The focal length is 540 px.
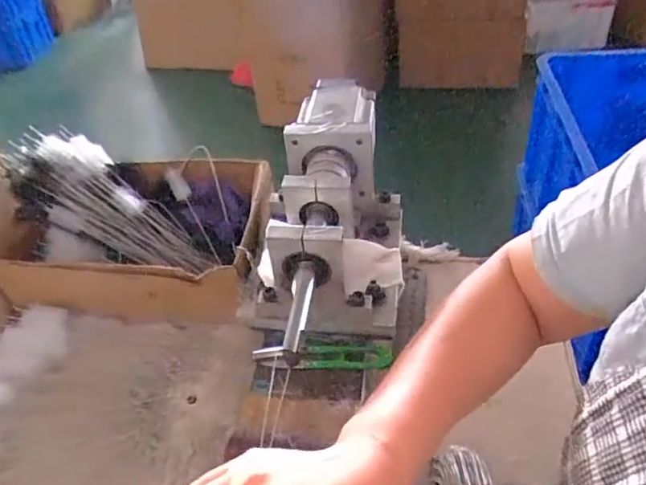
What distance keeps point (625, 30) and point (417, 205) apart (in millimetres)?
1194

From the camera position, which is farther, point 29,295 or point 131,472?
point 29,295

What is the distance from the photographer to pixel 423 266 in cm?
63.9

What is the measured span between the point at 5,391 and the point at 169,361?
0.148m

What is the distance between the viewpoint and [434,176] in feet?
6.705

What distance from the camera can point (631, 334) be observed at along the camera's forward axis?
0.898 feet

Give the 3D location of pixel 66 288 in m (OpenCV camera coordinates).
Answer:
(-0.274, 0.049, 0.573)

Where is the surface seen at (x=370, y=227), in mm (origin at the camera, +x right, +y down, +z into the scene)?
(51, -16, 586)

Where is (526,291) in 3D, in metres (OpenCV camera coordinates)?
(0.145, 0.035, 0.383)

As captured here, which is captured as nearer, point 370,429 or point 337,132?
point 370,429

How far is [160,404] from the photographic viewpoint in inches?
20.55

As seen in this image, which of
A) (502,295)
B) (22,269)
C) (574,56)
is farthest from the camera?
(574,56)

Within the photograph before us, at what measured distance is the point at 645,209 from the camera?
0.284 meters

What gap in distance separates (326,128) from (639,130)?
79.5 cm

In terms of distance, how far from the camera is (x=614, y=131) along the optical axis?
3.365ft

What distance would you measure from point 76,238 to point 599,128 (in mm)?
920

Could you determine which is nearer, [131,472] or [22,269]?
[131,472]

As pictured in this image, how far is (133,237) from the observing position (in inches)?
23.97

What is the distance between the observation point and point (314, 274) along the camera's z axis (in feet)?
1.439

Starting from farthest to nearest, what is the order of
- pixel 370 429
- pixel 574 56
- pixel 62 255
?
pixel 574 56, pixel 62 255, pixel 370 429

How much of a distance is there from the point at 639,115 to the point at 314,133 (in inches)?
31.39

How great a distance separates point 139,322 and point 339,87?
1.119 ft

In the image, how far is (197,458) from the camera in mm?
488
